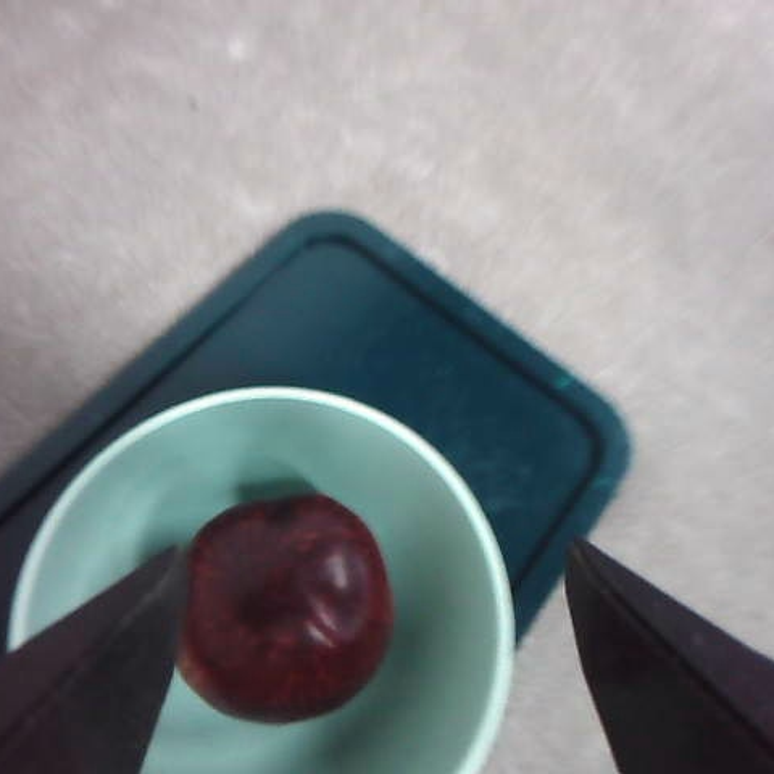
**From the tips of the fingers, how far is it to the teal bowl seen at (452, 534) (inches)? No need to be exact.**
3 inches

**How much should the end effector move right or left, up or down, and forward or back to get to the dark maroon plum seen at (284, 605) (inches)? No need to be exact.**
Left 1 inch, down 2 inches, forward 2 inches

